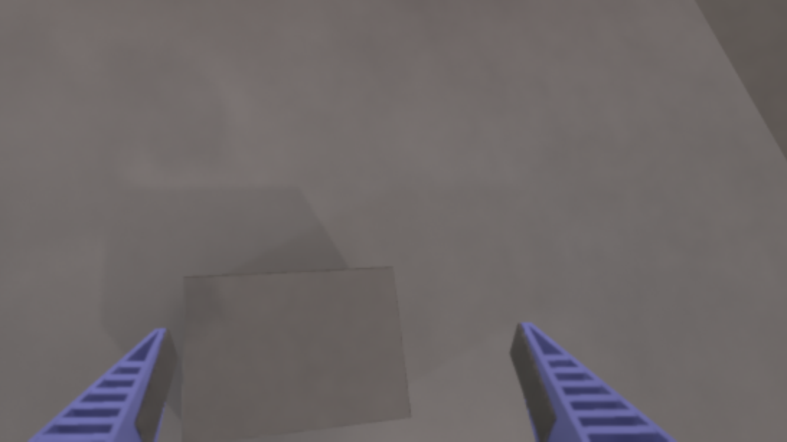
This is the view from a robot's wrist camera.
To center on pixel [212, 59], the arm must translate left.
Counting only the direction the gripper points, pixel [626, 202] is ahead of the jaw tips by 166 millimeters.
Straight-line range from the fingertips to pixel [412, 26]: 242 millimeters.
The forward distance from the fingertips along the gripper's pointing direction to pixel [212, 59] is 185 millimeters.
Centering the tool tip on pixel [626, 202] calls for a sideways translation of 183 millimeters to the right.
